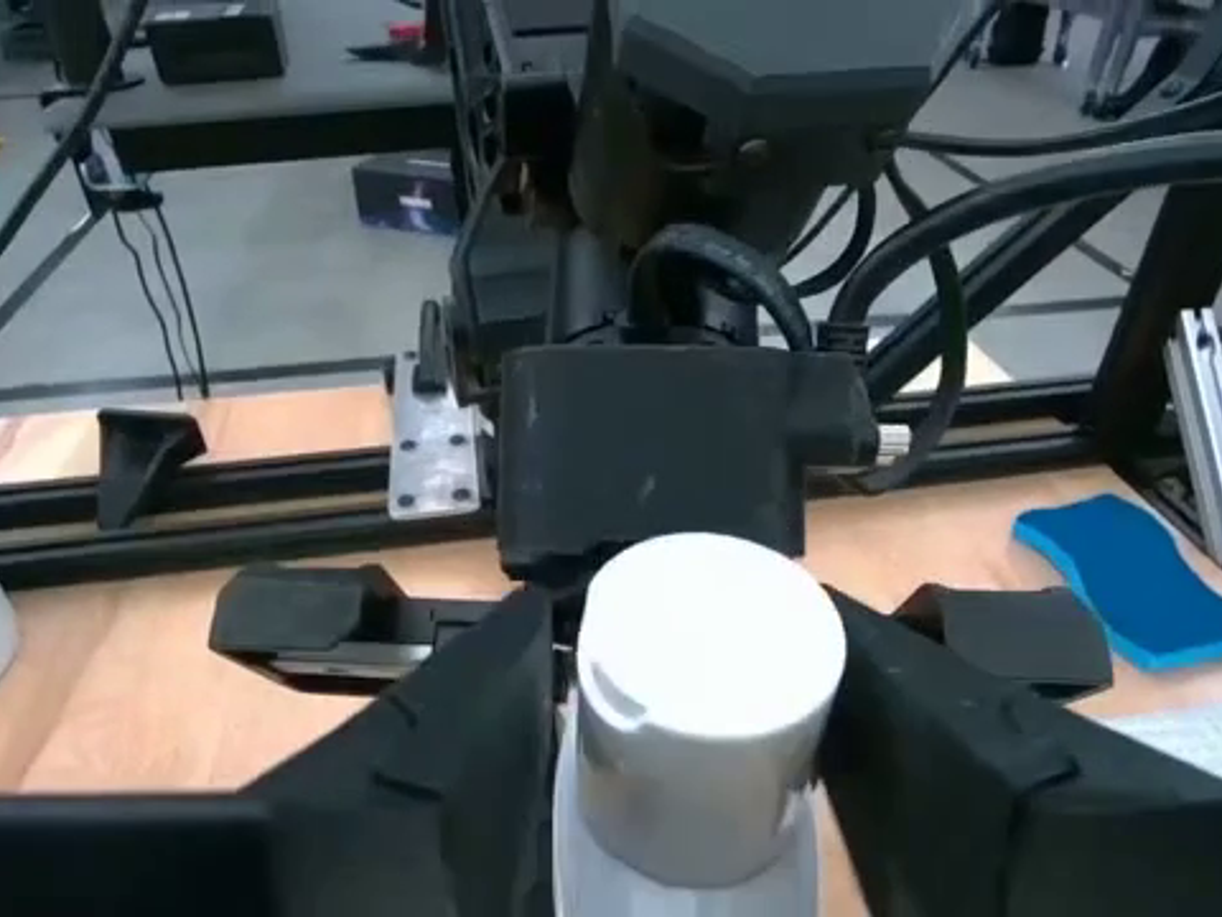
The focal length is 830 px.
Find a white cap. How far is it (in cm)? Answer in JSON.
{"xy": [711, 638], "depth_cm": 8.4}
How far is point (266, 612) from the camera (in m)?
0.173
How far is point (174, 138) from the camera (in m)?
0.725
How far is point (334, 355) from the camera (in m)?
2.285
